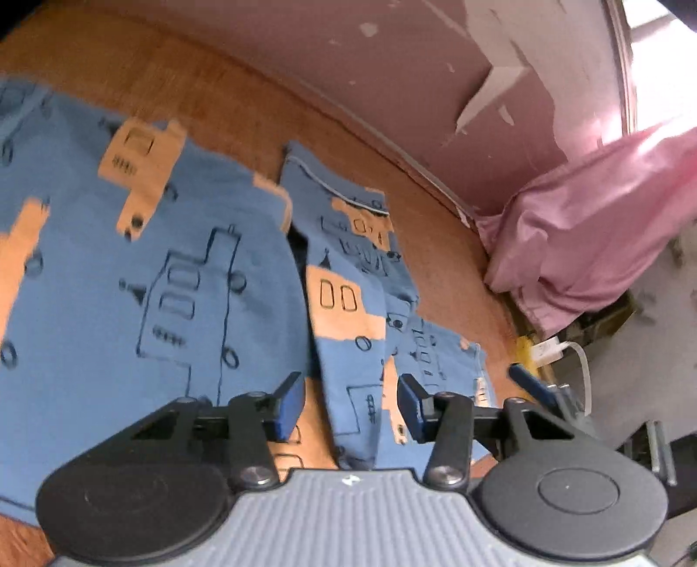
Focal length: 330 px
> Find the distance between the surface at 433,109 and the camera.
approximately 49.9 cm
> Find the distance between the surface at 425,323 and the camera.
approximately 35.0 cm
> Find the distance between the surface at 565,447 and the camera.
approximately 6.1 cm
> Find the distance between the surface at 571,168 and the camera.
approximately 64.2 cm
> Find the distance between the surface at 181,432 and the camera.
approximately 7.1 cm
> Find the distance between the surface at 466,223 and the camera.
approximately 73.4 cm
